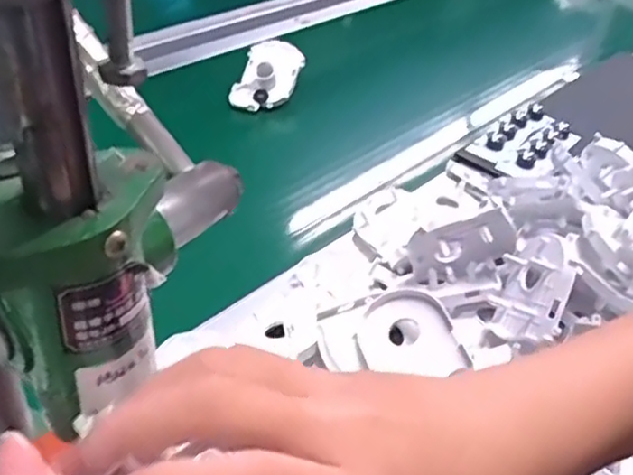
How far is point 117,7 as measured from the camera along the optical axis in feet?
0.624

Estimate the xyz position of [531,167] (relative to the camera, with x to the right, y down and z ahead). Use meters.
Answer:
(0.240, -0.078, 0.731)

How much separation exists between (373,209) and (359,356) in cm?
19.8

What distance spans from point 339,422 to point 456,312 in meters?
0.341

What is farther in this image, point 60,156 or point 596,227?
point 596,227

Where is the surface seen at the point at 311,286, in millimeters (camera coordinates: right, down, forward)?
(-4, 40, 526)

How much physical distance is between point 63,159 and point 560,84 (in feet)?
2.937

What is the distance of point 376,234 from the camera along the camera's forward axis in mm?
607

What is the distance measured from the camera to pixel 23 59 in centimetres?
16.8

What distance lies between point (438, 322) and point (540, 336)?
69mm

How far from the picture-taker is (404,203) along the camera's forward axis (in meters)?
0.614

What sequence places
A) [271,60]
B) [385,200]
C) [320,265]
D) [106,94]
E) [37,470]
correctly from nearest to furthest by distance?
[37,470] → [106,94] → [320,265] → [385,200] → [271,60]

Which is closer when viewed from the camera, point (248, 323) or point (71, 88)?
point (71, 88)

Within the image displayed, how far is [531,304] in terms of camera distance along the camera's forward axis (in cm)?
45.8

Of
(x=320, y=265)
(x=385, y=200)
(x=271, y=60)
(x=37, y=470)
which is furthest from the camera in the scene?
(x=271, y=60)

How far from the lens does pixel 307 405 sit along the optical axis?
0.184 m

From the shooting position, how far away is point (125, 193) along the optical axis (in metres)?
0.208

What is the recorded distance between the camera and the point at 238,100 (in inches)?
31.48

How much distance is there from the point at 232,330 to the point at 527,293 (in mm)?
216

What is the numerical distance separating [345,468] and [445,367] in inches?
11.43

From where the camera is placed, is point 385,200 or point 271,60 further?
point 271,60

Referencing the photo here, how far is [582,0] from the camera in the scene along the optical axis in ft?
5.413

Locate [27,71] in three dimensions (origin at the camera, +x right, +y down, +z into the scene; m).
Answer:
(-0.075, -0.043, 0.170)
